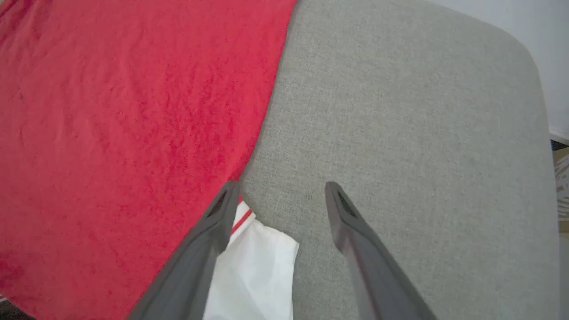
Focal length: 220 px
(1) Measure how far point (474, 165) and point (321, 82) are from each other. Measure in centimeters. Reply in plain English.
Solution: It comes to 18.1 cm.
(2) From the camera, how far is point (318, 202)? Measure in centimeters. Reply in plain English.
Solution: It's about 19.7 cm away.
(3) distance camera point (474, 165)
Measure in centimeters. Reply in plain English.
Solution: 22.3 cm or so.
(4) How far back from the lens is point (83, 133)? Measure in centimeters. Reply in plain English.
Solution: Depth: 19.3 cm.
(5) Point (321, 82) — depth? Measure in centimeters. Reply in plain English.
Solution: Estimated at 22.6 cm.
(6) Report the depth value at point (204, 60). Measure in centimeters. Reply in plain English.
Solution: It's 21.8 cm away.
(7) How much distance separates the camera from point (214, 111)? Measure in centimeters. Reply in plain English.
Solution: 20.5 cm, roughly.
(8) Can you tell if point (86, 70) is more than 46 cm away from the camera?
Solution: No
